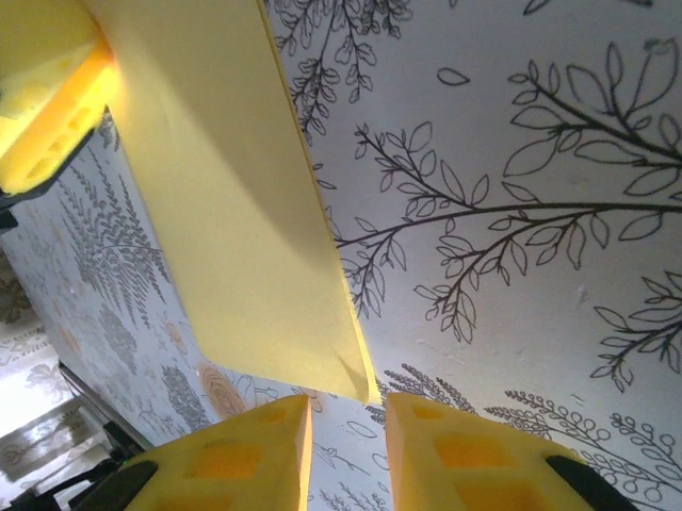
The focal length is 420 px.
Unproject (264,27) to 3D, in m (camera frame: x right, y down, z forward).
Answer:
(-0.017, -0.049, 0.089)

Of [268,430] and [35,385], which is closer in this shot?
[268,430]

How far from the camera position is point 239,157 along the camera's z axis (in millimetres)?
112

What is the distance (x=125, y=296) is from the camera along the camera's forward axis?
0.24m

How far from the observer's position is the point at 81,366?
0.46m

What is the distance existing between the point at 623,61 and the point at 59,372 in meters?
0.76

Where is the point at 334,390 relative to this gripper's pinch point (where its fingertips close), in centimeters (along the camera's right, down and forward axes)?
(-0.4, 0.5, 3.3)

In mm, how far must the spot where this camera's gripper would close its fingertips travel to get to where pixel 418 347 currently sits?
21

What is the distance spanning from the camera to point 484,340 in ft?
0.27

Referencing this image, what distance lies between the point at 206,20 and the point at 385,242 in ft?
0.23

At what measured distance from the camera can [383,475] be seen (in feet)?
0.42

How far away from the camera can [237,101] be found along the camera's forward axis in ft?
0.34

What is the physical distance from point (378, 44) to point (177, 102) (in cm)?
7.4

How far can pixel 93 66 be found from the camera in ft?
0.42

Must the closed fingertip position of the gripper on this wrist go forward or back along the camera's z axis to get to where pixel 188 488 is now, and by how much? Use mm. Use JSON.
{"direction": "back", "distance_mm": 36}

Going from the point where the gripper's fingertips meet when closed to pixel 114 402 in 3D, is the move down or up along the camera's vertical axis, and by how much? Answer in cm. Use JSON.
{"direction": "down", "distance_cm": 11.1}

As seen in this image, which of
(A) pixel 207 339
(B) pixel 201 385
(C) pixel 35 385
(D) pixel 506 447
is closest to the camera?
(D) pixel 506 447

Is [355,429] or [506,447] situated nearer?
[506,447]

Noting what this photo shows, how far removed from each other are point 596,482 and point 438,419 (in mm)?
26

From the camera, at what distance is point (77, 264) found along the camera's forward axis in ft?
0.94

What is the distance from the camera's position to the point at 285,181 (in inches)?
4.08

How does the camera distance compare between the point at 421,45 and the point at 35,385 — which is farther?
the point at 35,385

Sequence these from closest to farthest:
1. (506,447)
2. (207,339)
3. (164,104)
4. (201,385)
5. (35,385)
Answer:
(506,447)
(164,104)
(207,339)
(201,385)
(35,385)

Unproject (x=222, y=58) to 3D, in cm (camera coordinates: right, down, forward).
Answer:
(-3.0, -4.8, 10.1)

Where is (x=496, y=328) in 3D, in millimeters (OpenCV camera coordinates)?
(29, 14, 79)

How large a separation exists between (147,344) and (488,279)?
227 mm
